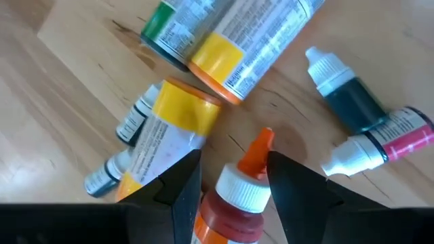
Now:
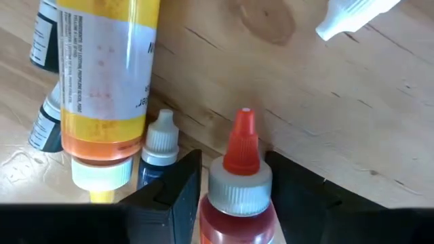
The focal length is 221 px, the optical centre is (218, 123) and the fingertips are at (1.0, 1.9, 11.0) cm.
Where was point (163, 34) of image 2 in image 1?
[212, 136]
